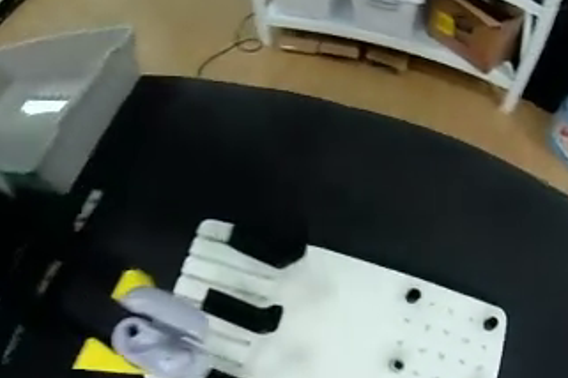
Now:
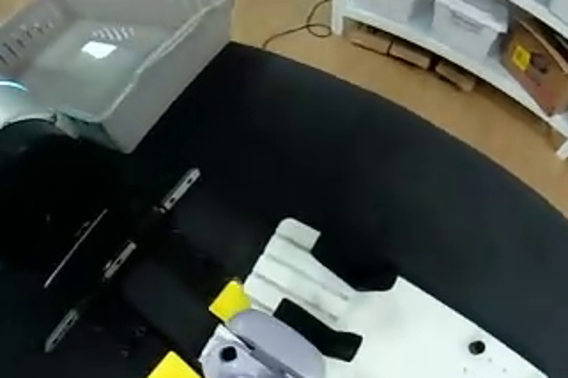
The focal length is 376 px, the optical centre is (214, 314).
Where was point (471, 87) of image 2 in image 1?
[405, 66]
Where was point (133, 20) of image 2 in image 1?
[58, 74]
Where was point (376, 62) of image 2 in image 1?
[306, 63]
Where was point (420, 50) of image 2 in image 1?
[347, 41]
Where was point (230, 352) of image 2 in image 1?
[134, 329]
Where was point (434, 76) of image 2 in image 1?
[366, 64]
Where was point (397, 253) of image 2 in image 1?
[319, 227]
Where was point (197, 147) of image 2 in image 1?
[123, 176]
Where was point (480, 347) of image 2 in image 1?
[416, 294]
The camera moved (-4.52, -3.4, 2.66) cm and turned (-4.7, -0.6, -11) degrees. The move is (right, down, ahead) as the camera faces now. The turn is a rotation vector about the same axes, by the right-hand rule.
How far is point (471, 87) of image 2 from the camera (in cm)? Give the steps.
Same point in image 1: (405, 66)
Lens distortion: too large to triangulate
Depth by eye ~ 105.2 cm
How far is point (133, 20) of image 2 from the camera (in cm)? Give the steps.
Same point in image 1: (58, 74)
Lens distortion: too large to triangulate
Depth by eye ~ 40.2 cm
